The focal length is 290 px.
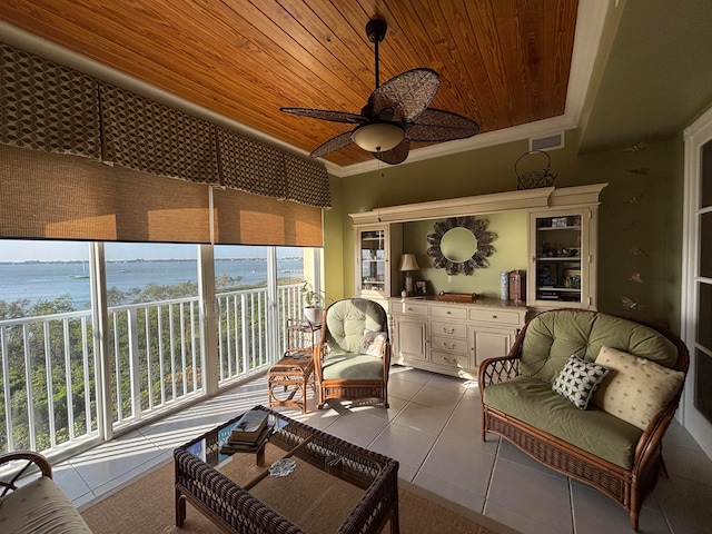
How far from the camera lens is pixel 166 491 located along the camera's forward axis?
5.78 feet

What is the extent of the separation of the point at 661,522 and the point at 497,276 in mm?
2230

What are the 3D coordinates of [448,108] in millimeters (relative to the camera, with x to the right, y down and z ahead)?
(859, -1467, 2674)

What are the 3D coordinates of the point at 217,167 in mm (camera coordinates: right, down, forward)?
(-1272, -914, 2654)

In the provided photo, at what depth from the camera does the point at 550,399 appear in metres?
1.89

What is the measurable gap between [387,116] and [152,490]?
8.47ft

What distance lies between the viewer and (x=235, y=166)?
9.18 ft

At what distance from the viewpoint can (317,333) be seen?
4.10 m

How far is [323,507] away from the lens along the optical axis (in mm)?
1445

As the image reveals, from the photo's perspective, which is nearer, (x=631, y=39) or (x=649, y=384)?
(x=631, y=39)

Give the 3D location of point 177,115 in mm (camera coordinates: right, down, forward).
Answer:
(-1460, -1242, 2363)

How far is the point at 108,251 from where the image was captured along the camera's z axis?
88.4 inches

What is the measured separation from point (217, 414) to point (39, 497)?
147cm

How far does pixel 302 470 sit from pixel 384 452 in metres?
0.80

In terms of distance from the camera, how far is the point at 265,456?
1632 millimetres

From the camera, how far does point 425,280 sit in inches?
151

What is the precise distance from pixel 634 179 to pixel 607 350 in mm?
1751

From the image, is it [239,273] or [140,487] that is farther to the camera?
[239,273]

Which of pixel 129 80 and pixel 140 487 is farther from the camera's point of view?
pixel 129 80

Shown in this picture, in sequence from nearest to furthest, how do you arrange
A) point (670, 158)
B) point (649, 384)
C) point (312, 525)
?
point (312, 525) < point (649, 384) < point (670, 158)

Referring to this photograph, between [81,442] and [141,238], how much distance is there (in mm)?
1590

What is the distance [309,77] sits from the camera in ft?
7.16

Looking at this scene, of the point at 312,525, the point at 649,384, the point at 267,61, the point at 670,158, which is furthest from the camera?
the point at 670,158
